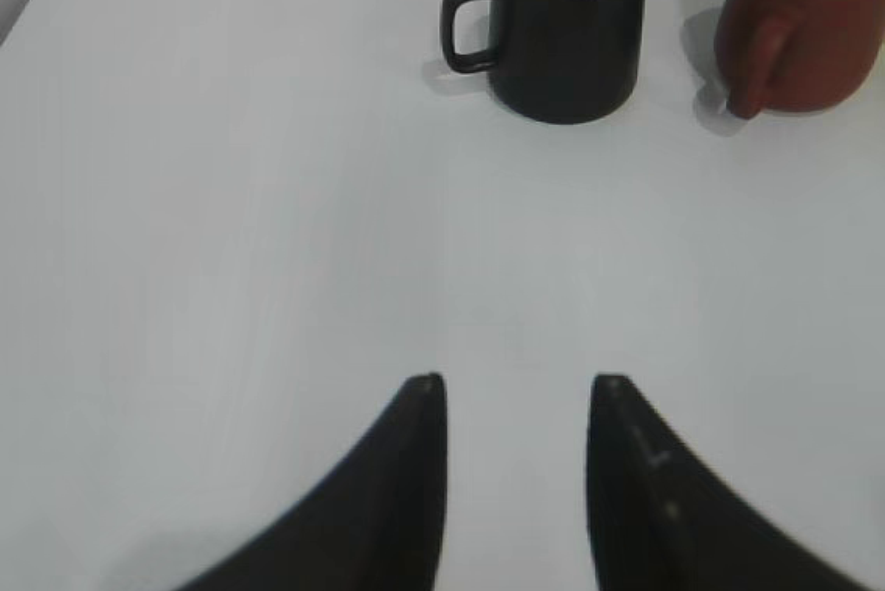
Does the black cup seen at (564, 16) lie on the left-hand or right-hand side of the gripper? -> Right
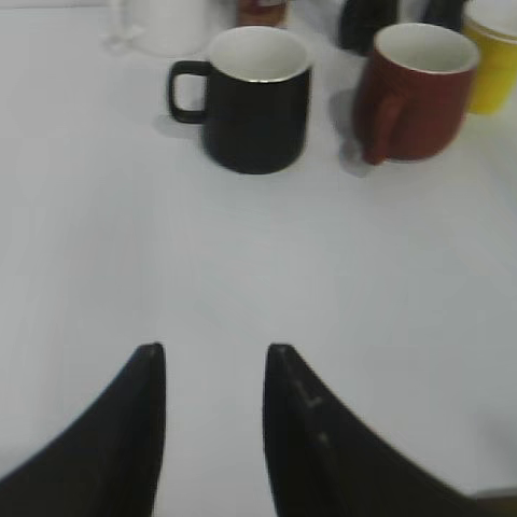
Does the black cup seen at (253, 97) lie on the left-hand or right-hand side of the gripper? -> Right
